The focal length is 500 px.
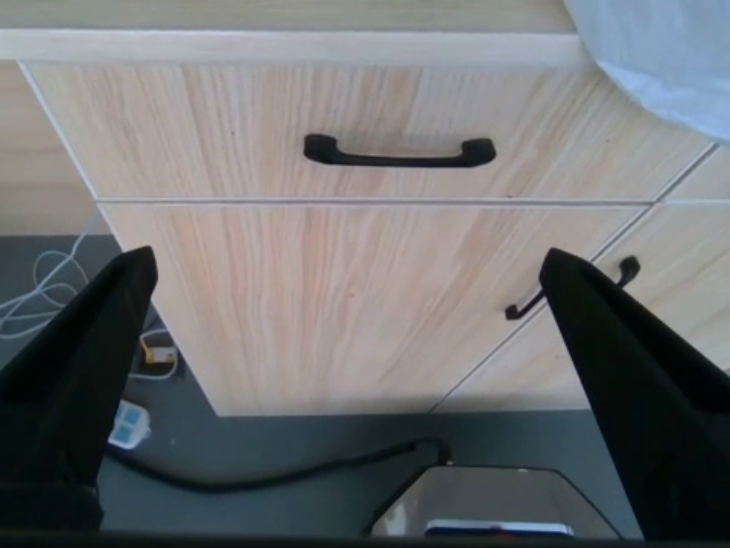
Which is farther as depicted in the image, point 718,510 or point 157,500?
point 157,500

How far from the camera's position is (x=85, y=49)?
25.3 centimetres

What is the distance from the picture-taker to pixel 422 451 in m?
1.018

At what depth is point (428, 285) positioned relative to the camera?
524mm

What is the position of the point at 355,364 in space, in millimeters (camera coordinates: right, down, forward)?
(-14, 129, 724)

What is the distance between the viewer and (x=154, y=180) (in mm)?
347

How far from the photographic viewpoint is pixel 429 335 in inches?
25.50

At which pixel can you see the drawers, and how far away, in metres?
(332, 305), 0.546 metres

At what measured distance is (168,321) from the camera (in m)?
0.550

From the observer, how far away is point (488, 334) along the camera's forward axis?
663 mm

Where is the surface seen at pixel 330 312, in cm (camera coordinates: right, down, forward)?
(-3.8, 4.4, 56.6)

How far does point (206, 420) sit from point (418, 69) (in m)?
0.872

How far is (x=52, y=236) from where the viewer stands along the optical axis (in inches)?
43.05

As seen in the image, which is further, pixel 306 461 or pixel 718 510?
pixel 306 461

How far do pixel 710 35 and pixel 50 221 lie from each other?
3.792 ft

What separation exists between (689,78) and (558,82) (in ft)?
0.205

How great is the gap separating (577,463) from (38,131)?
118.4cm

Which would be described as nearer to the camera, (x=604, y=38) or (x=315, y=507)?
(x=604, y=38)
